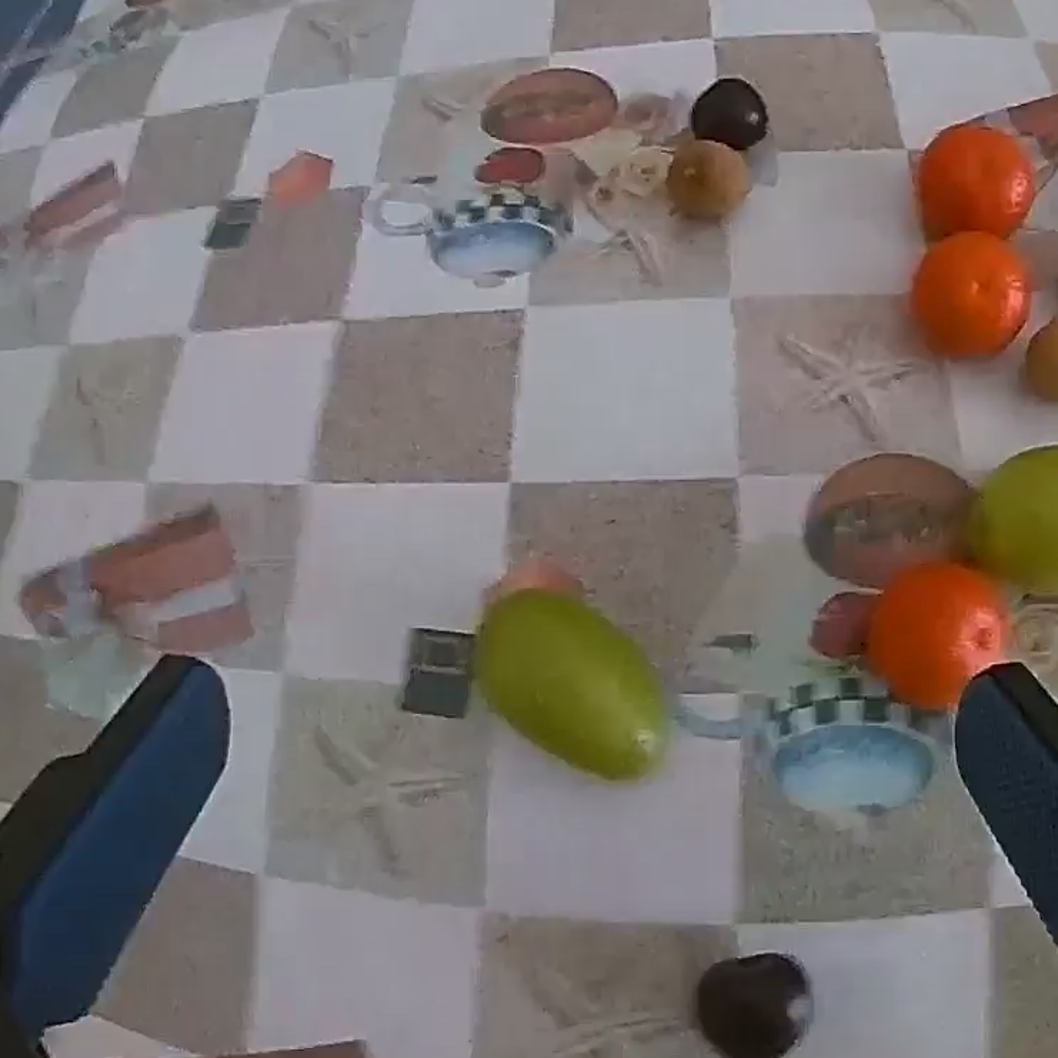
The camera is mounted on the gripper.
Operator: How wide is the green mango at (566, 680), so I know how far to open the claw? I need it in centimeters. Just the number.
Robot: 3.5
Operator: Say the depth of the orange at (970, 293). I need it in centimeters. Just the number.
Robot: 23.2
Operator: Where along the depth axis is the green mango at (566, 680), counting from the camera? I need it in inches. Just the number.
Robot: 7.9
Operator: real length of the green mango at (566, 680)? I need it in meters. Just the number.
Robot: 0.056
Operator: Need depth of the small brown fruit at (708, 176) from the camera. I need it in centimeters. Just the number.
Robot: 27.4
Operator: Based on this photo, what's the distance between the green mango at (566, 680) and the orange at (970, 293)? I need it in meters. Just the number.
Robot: 0.153
